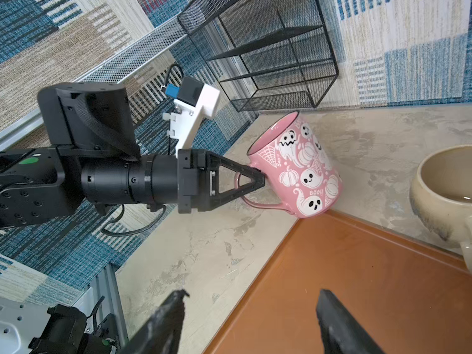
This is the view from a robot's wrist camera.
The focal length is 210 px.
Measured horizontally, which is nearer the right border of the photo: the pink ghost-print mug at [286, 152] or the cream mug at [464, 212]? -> the cream mug
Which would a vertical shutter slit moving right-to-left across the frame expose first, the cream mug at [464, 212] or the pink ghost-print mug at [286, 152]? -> the cream mug
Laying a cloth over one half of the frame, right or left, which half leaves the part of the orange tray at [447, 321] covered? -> right
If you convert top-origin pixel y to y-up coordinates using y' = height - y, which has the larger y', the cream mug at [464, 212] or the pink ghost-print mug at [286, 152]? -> the pink ghost-print mug
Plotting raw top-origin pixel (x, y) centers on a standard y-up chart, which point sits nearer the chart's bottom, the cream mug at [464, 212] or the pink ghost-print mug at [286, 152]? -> the pink ghost-print mug
